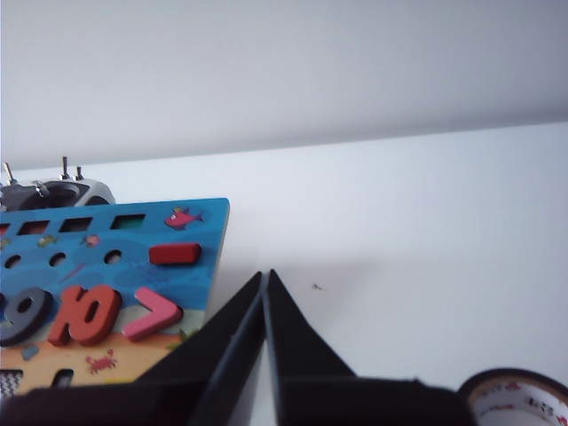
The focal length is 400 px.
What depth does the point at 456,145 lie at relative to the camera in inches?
17.84

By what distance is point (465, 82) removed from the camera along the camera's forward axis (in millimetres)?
487

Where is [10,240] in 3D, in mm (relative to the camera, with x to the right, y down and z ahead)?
(-211, 22, 306)

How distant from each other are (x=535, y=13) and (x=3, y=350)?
1.867ft

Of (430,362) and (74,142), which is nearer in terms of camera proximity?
(430,362)

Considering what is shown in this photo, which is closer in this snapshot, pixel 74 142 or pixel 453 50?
pixel 453 50

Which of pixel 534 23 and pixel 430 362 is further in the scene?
pixel 534 23

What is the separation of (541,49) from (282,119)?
0.313m

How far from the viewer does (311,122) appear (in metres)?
0.539

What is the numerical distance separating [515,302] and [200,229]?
0.206 m

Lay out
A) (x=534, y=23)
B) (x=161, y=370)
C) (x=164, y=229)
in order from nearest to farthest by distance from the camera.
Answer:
(x=161, y=370) < (x=164, y=229) < (x=534, y=23)

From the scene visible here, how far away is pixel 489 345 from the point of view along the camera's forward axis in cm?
22.3

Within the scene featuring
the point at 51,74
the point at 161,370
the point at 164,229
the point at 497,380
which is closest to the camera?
the point at 161,370

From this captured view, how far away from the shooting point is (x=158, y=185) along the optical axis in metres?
0.489

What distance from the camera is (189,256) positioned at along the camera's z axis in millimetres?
255

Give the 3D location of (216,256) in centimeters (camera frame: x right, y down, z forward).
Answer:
(-4.6, 2.9, 26.0)

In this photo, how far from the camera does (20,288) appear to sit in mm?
270

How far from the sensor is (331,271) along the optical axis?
0.977 ft

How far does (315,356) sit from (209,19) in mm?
502

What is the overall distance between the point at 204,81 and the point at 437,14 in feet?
0.961

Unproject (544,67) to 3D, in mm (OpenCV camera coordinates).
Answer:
(294, -166, 465)

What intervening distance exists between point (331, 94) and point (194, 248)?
333 mm

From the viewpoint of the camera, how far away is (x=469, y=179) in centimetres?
38.0
